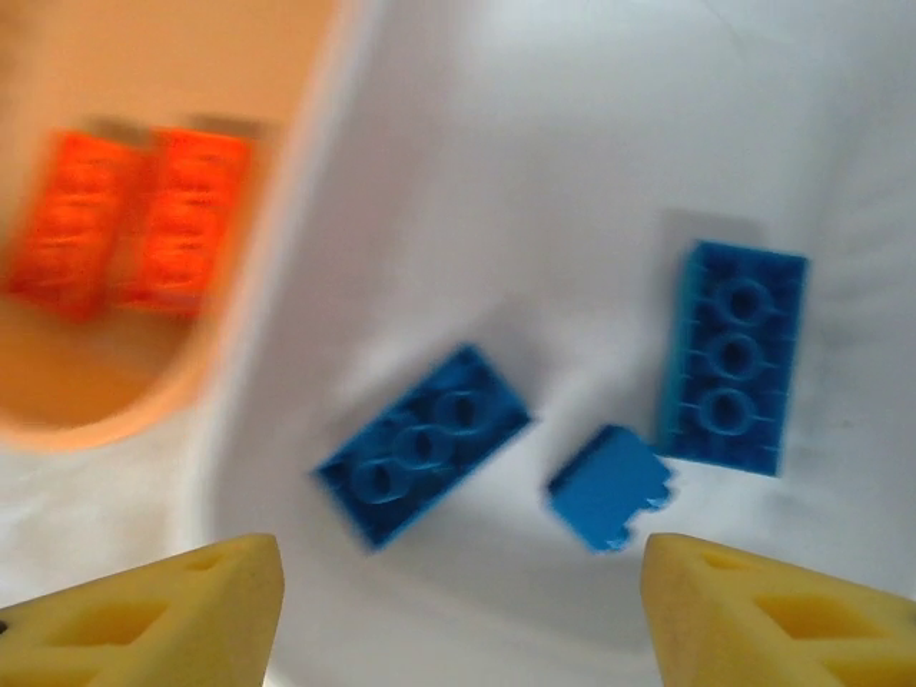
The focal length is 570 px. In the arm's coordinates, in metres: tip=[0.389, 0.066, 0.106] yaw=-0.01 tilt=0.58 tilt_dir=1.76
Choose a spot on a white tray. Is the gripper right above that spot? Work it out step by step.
White tray: pixel (501, 188)
Going straight down, the gripper lands at: (498, 488)
Error right in the image: about 0.003 m
Error up in the image: about 0.103 m
Image right, in the arm's axes = (cos(yaw), sin(yaw)) = (cos(-0.01), sin(-0.01)) = (1.000, -0.010)
Image up, in the arm's axes = (-sin(yaw), cos(yaw)) = (0.010, 1.000)
Move = error right * image right + error up * image up = 0.003 * (1.000, -0.010) + 0.103 * (0.010, 1.000) = (0.004, 0.103) m
Target = tip + move = (0.389, 0.066) + (0.004, 0.103) = (0.393, 0.169) m
Length of the move = sqrt(0.004^2 + 0.103^2) = 0.103 m
Lined up (within 0.02 m)? 0.103 >= 0.02, so no
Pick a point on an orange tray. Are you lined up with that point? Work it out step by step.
Orange tray: pixel (216, 59)
Going straight down, the gripper lands at: (498, 488)
Error right in the image: about -0.104 m
Error up in the image: about 0.160 m
Image right, in the arm's axes = (cos(yaw), sin(yaw)) = (cos(-0.01), sin(-0.01)) = (1.000, -0.010)
Image up, in the arm's axes = (-sin(yaw), cos(yaw)) = (0.010, 1.000)
Move = error right * image right + error up * image up = -0.104 * (1.000, -0.010) + 0.160 * (0.010, 1.000) = (-0.102, 0.161) m
Target = tip + move = (0.389, 0.066) + (-0.102, 0.161) = (0.287, 0.227) m
Length of the move = sqrt((-0.102)^2 + 0.161^2) = 0.191 m
Lined up (within 0.02 m)? 0.191 >= 0.02, so no
